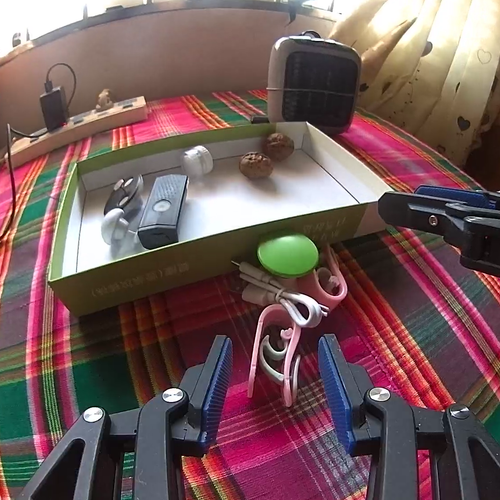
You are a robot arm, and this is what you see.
If y coordinates were measured upward from the bottom edge of the photo, which of the green disc or the pink clip would have the smaller y? Format: JSON -> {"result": "the pink clip"}
If this photo were mirrored by mistake, on which side of the pink clip would the black remote appear, left or right? Format: JSON -> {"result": "right"}
If the items were numbered upward starting from the bottom of the picture, which of the pink clip or the black remote gets the larger number? Format: JSON -> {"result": "the black remote"}
To slide the black remote to the nearest side edge of the photo, which way should it move, left or right? Format: JSON -> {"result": "left"}
Viewed in portrait after a clockwise quarter-turn, does the key fob lie toward the top or bottom? Format: JSON -> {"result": "top"}
